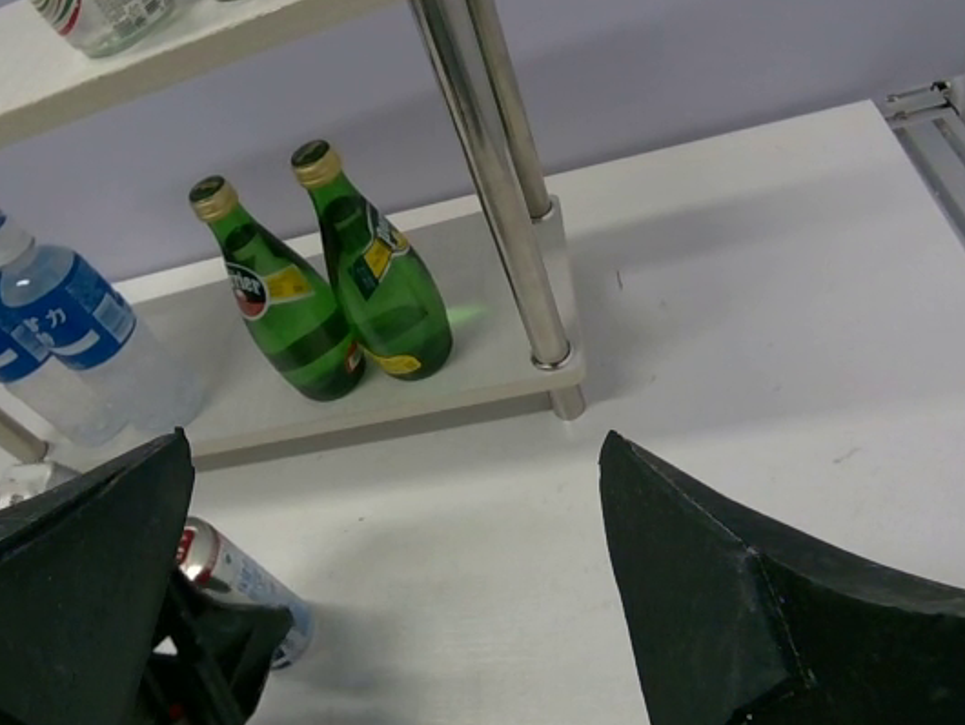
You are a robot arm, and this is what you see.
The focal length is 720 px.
Along the tool's pointing axis, how far past the tip is the green-capped bottle @ column 388, row 292?

Around 25.3 cm

Based on this wrist cam shot, is the green-capped bottle @ column 388, row 292 left of where the TCP is now? Yes or no?

Yes

distance from camera to the blue-marked can @ column 210, row 560?

Around 41.0 cm

Right or left: which way to slide the gripper toward the blue-marked can @ column 210, row 560?

Left

